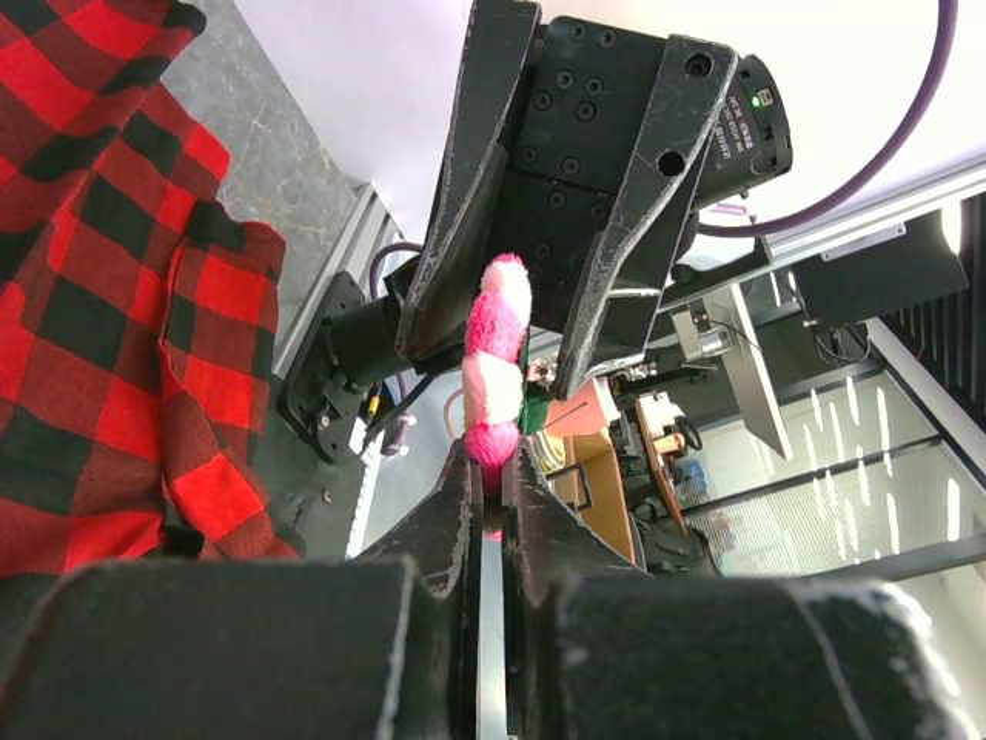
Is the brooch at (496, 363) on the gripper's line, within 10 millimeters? No
